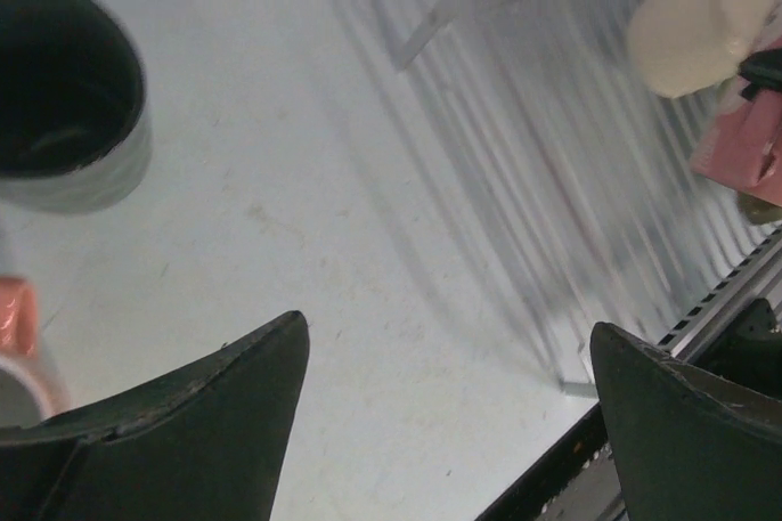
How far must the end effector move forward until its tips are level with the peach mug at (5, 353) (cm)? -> 1.7
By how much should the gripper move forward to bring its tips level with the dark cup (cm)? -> 15.0
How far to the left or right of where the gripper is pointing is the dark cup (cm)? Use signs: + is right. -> -21.4
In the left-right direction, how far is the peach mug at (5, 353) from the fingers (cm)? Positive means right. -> -17.4
